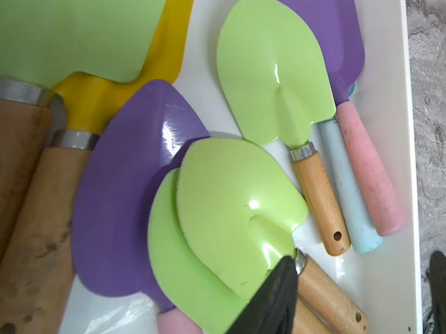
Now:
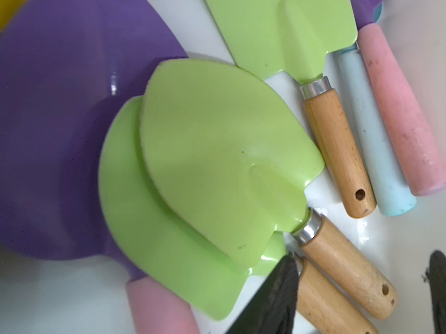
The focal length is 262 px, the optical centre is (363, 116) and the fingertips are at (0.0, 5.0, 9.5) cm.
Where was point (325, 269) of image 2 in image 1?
[308, 301]
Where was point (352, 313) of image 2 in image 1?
out of view
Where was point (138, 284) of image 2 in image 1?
[166, 315]
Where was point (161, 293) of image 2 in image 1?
[184, 321]
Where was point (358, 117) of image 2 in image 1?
[336, 172]
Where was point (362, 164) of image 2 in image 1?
[339, 210]
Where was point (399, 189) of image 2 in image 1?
[368, 231]
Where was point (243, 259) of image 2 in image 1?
[244, 293]
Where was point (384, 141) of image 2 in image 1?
[356, 192]
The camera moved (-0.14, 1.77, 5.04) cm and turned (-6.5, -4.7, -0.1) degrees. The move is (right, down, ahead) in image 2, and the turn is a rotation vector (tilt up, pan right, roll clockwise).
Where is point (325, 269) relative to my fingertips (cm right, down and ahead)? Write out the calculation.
Match in image 1: (308, 301)
Lens distortion: small, but non-square pixels can throw off triangulation
Depth ≈ 15.9 cm
Right of the camera ≈ -2.3 cm
Down from the camera ≈ 8.7 cm
From the fingertips = (right, down, depth) - fingertips = (-2.3, 8.7, 15.9) - (0.0, 5.0, 9.5) = (-2.3, 3.7, 6.4) cm
Between the fingers? no
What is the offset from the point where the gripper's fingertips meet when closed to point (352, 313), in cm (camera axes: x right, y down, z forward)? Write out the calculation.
Match in image 1: out of view, so can't triangulate
Depth ≈ 16.5 cm
Right of the camera ≈ -0.7 cm
Down from the camera ≈ 11.6 cm
From the fingertips = (right, down, depth) - fingertips = (-0.7, 11.6, 16.5) - (0.0, 5.0, 9.5) = (-0.7, 6.6, 7.0) cm
Between the fingers? no
